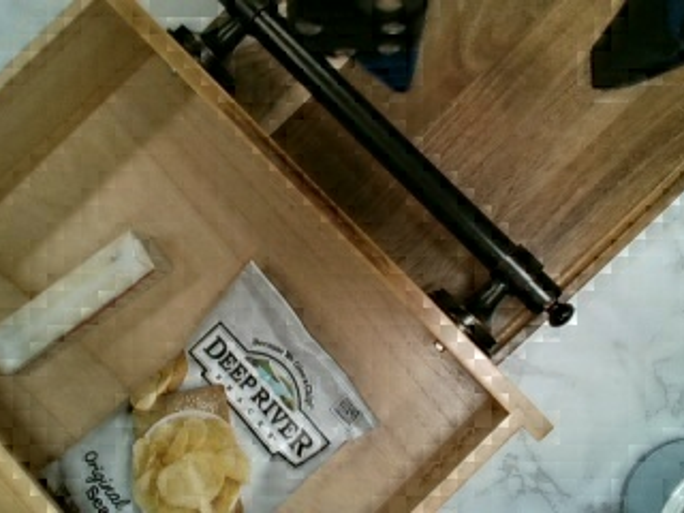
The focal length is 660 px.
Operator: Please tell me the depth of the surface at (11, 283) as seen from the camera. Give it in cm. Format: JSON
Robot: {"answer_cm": 46.7}
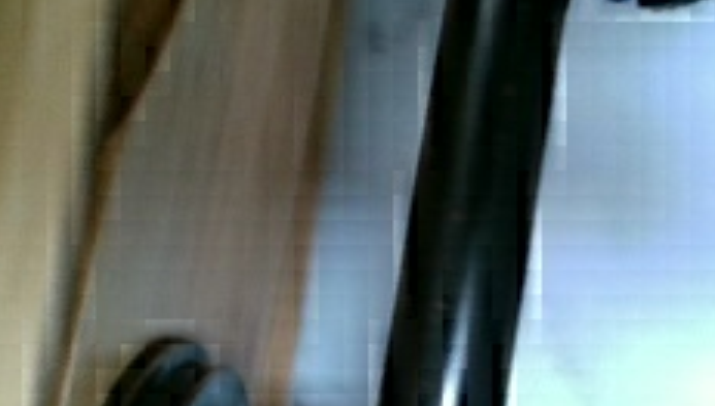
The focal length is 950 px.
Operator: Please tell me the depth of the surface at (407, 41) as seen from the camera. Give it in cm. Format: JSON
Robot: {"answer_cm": 25.0}
